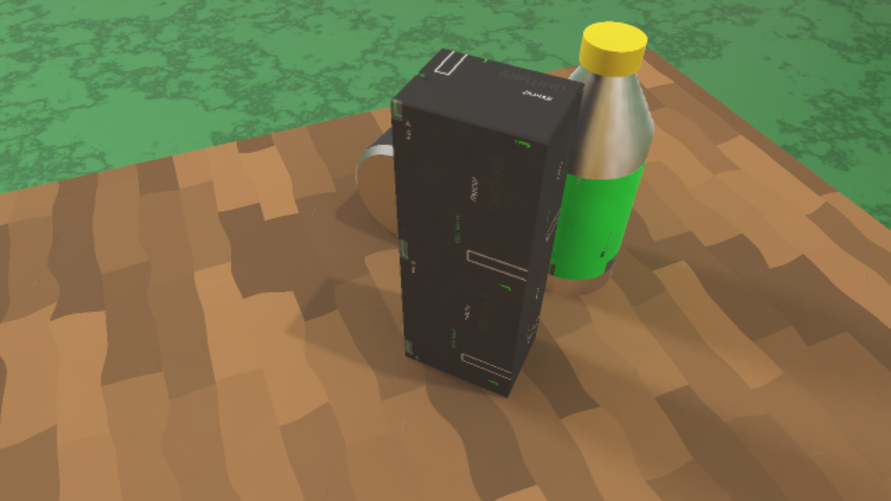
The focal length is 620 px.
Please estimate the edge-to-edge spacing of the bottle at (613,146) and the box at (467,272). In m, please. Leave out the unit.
0.038

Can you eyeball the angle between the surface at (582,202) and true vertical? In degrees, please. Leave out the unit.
0

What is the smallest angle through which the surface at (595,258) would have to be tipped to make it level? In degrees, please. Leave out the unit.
90

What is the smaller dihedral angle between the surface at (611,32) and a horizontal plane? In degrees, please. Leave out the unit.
0

